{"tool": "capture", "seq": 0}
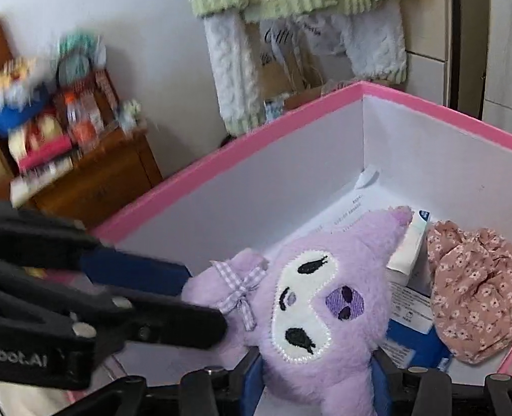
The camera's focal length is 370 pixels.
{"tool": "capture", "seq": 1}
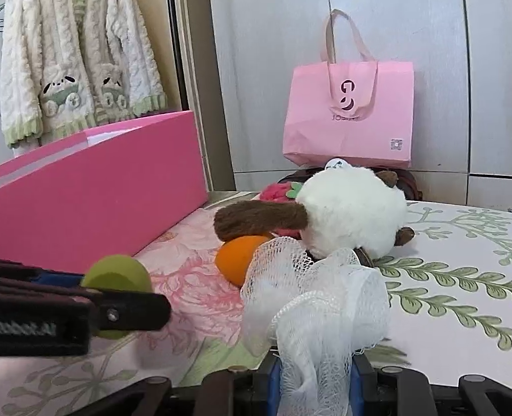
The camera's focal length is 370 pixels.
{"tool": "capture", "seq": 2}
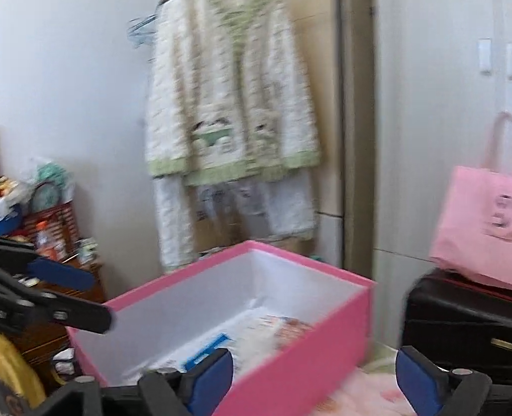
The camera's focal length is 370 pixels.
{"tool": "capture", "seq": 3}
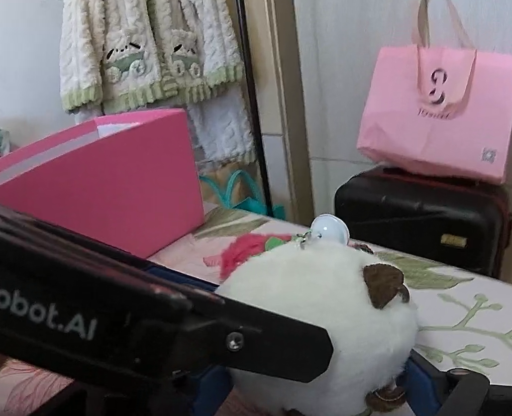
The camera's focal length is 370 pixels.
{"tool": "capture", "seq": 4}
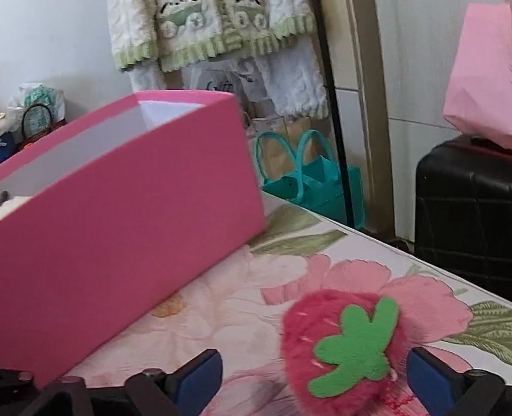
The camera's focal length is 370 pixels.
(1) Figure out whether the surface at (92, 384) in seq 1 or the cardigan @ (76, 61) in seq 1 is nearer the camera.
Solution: The surface at (92, 384) in seq 1.
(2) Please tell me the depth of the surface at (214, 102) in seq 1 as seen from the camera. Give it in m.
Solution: Somewhere near 1.312 m.
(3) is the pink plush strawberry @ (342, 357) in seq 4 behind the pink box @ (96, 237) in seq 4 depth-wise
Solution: No
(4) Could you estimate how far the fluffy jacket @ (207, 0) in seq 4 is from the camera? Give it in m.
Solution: I'd say 0.860 m.
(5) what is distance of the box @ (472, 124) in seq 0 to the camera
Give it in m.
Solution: The box @ (472, 124) in seq 0 sits about 0.220 m away.
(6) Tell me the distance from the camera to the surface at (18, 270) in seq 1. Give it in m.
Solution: Depth: 0.169 m.
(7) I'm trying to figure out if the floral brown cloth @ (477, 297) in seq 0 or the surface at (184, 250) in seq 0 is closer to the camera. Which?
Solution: The floral brown cloth @ (477, 297) in seq 0 is nearer the lens.
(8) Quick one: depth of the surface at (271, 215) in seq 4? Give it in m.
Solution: 0.303 m from the camera.
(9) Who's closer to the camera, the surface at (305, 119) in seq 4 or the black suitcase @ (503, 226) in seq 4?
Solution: The black suitcase @ (503, 226) in seq 4 is the nearer one.
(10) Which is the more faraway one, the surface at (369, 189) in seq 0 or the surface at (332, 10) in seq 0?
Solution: The surface at (332, 10) in seq 0 is the farther one.
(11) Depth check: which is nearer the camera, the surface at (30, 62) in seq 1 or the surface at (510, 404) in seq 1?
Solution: The surface at (510, 404) in seq 1 is closer.
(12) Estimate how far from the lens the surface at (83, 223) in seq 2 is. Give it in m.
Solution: Somewhere near 1.477 m.
